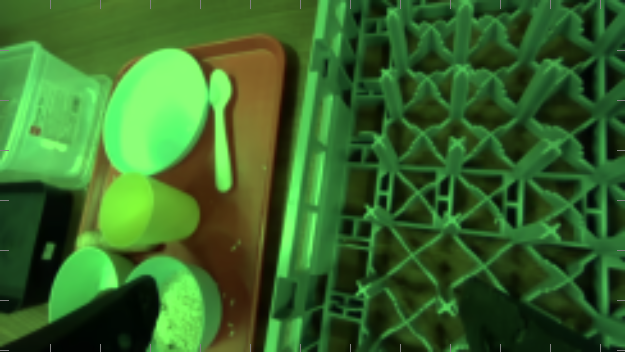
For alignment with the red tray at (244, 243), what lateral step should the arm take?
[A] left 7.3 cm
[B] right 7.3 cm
[A]
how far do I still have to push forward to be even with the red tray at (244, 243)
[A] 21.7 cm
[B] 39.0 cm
[A]
